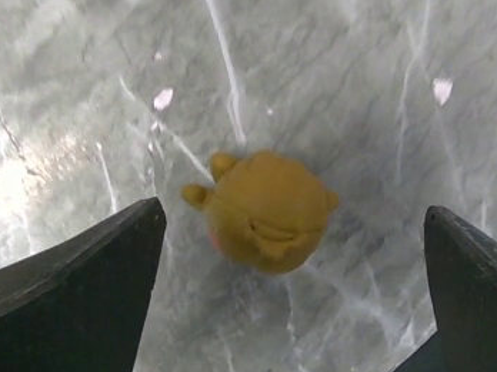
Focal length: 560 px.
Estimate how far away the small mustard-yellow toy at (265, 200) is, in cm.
16.6
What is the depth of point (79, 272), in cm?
9.9
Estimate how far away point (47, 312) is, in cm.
8.8
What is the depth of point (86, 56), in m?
0.195
